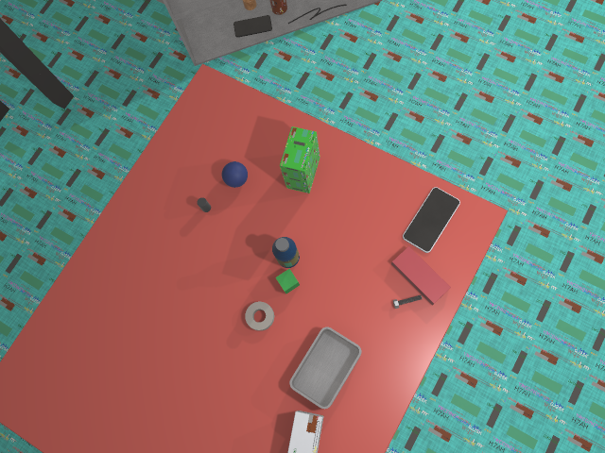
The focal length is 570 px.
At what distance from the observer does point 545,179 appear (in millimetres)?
2067

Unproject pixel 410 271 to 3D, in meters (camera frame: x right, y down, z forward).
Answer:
(0.258, 0.107, 1.349)

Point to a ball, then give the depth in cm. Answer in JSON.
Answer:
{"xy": [234, 174], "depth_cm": 141.9}

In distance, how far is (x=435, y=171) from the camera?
2112 millimetres

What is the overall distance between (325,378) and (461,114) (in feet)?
4.20

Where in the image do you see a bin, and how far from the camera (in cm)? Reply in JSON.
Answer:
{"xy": [325, 367], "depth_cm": 132.9}

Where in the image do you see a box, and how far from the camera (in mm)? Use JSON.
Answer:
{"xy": [300, 159], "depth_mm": 1317}

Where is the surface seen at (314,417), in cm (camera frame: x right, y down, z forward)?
(2.6, 41.5, 122.9)

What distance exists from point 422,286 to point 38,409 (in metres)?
0.96

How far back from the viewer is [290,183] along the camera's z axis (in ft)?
4.66

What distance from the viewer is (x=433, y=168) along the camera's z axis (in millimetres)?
2116

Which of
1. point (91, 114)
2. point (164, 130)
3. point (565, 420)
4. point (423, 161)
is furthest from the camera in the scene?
point (91, 114)

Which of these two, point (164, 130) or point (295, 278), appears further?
point (164, 130)

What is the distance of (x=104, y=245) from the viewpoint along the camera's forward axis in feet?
4.80

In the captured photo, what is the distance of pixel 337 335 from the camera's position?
1.32 m

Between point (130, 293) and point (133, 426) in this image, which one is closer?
point (133, 426)

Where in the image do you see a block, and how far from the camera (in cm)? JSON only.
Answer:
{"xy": [421, 276], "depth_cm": 134.4}

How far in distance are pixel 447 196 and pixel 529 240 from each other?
2.474 ft

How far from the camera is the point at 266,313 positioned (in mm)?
1360

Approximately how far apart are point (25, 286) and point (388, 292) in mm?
1458

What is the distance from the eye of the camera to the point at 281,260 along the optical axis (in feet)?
4.33
